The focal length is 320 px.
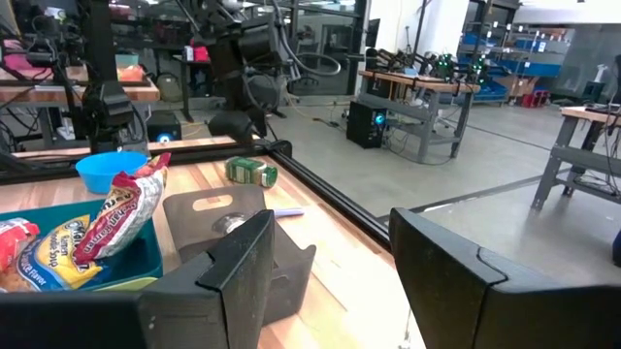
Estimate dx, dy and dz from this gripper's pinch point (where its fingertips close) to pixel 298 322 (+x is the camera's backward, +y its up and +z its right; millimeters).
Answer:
(-246, -148, -22)

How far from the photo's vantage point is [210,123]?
52.0 centimetres

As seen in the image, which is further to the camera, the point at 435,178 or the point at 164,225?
the point at 435,178

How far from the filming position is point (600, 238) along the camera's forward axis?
7.260 feet

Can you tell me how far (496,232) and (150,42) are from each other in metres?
4.246

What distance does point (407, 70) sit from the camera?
3.430 metres

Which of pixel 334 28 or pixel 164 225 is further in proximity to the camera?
pixel 334 28

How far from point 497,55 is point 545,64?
82.1cm

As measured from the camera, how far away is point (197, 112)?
4.393m

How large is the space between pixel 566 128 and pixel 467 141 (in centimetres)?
190.8

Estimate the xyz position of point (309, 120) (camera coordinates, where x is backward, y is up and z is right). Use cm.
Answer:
(-459.0, 78.2, 0.5)

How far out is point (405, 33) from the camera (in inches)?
175.77

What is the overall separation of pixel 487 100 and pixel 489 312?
6.737 metres

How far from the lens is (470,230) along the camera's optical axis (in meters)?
2.203

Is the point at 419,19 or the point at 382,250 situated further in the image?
the point at 419,19

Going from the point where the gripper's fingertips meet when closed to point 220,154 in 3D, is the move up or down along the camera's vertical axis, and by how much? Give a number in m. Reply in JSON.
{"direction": "up", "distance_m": 0.068}

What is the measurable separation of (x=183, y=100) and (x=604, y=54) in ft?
21.528

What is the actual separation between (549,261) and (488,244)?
0.346 meters

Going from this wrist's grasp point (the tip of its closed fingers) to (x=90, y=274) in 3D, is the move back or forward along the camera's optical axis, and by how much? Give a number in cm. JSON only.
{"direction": "forward", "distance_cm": 22.8}

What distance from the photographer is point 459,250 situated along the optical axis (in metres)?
0.074

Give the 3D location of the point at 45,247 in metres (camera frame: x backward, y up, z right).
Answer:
(-0.350, -0.082, -0.294)

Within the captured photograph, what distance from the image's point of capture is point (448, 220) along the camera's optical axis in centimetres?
230.5

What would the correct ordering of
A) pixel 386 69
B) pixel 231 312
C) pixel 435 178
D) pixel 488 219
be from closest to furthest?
pixel 231 312
pixel 488 219
pixel 435 178
pixel 386 69

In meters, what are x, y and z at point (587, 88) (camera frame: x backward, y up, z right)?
(-5.213, 1.432, 4.641)

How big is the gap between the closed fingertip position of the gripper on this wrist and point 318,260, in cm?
36.6

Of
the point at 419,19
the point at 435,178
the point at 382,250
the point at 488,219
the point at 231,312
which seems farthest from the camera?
the point at 419,19

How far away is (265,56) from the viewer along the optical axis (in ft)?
1.642
